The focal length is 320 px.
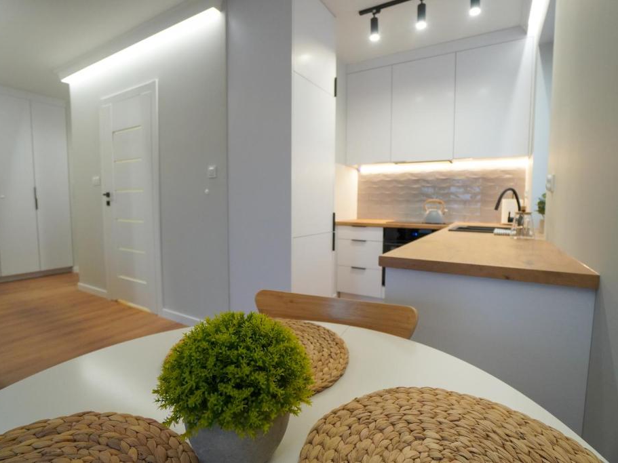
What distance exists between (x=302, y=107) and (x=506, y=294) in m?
1.84

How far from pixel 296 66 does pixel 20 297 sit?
414cm

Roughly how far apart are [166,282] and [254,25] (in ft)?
7.58

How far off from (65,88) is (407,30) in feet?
14.9

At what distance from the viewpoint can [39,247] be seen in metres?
4.77

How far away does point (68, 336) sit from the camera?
8.94 ft

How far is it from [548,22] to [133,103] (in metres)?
3.56

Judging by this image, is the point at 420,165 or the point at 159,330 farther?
the point at 420,165

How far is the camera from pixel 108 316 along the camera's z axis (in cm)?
318

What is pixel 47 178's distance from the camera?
15.8 feet

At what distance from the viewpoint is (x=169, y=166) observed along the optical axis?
2914 mm

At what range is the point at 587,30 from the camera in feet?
3.58

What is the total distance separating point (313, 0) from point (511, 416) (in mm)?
2783

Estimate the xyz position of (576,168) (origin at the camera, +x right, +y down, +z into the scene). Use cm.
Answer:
(102, -24, 118)

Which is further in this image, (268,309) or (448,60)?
(448,60)

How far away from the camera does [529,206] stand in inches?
108

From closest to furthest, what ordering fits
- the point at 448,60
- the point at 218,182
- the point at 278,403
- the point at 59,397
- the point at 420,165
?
the point at 278,403
the point at 59,397
the point at 218,182
the point at 448,60
the point at 420,165

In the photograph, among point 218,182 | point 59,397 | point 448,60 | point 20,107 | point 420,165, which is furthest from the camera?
point 20,107

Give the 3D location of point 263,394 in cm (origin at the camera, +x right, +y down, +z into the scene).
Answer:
(-5, 17, 33)

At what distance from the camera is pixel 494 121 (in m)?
2.99

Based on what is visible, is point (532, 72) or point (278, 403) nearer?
point (278, 403)

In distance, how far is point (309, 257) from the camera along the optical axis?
2.49 m

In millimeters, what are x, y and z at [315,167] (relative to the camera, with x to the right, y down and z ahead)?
(52, -507, 2515)
